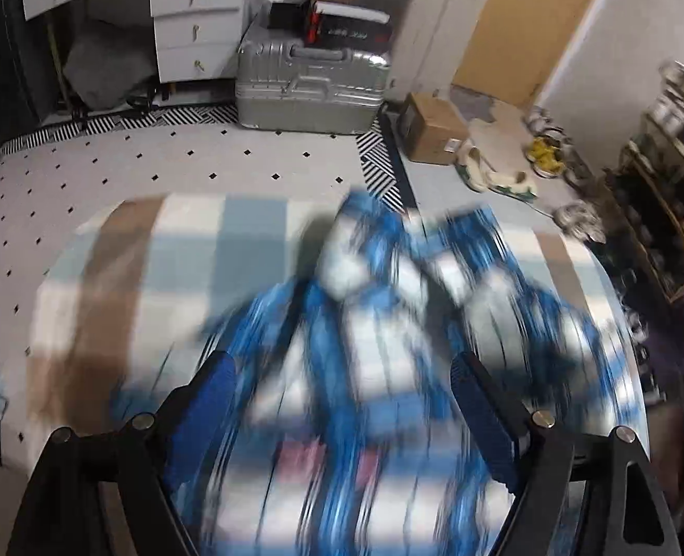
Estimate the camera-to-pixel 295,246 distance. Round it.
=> 29 cm
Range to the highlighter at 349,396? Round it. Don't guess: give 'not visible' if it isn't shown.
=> not visible
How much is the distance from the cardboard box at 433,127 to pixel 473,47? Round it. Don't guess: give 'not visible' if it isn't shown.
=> 92 cm
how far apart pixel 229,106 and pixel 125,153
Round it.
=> 43 cm
